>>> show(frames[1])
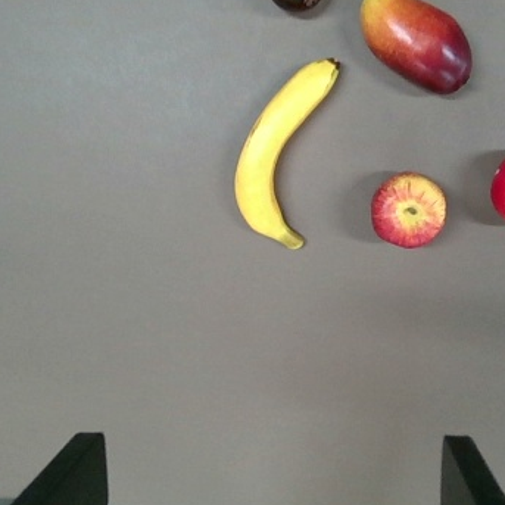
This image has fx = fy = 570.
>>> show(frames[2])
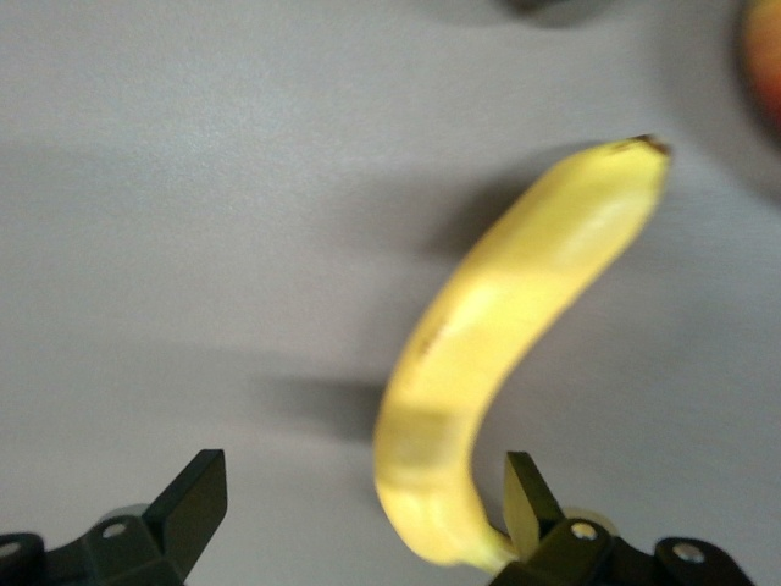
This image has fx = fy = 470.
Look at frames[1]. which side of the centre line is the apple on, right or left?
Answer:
right
